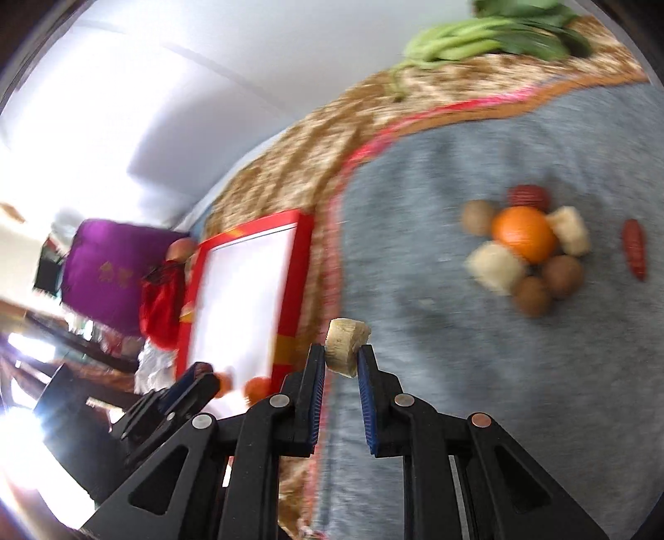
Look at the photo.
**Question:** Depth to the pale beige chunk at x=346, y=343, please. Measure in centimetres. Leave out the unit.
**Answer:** 12.1

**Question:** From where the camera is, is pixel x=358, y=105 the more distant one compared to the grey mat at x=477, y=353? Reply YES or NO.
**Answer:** YES.

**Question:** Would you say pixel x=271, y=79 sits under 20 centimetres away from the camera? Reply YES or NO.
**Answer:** NO.

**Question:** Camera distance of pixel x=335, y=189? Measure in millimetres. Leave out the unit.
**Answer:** 219

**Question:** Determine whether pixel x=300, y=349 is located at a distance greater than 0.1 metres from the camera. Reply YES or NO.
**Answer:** YES.

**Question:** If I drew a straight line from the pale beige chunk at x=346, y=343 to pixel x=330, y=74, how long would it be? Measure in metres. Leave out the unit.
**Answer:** 0.317

